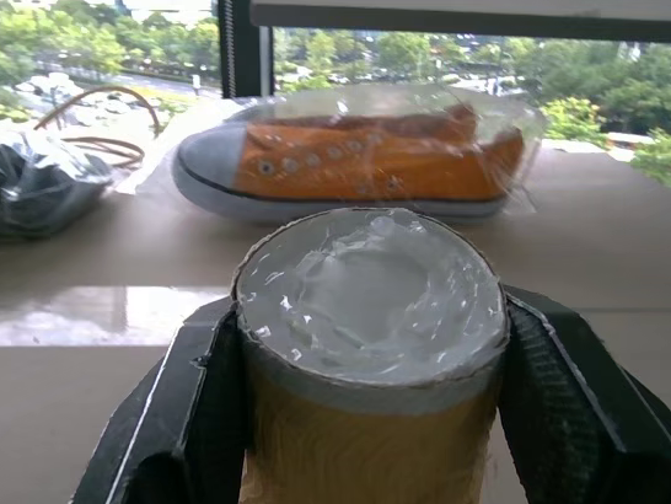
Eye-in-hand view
[request] Let me know the depth of the spot at (333, 481).
[reply] 8.0 cm.
[request] Between the spot at (339, 417) and the spot at (253, 39), how much farther out is the latter?
[reply] 65.2 cm.
[request] How far away does the spot at (242, 398) sit from the point where this was shot?
[reply] 8.4 cm.
